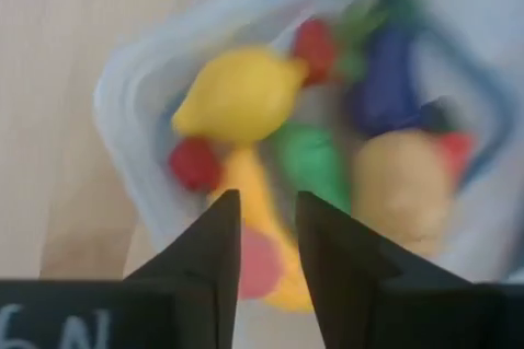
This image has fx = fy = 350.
> would the small red berry be more than 5 cm across
Reply YES or NO.
NO
> What distance separates the small red berry from the camera? [cm] Digits only.
16.7
> The yellow toy lemon located at (x=239, y=94) and the small red berry located at (x=195, y=163): distance? [cm] Digits only.
3.9
